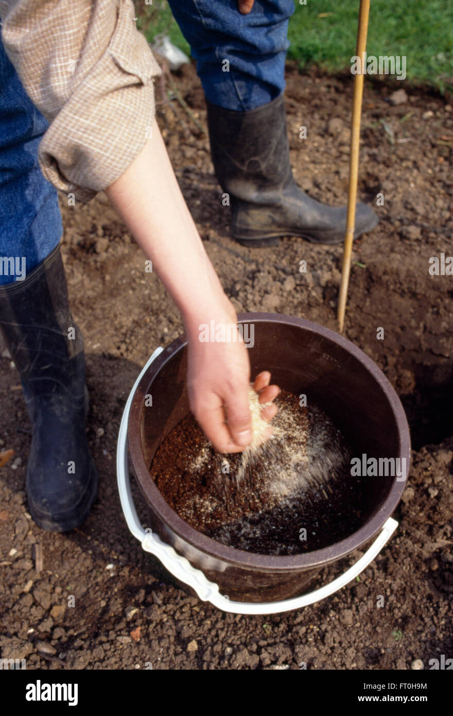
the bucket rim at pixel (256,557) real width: 27.1 cm.
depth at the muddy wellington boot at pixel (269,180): 111.9 cm.
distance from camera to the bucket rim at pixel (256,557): 65.0 cm.
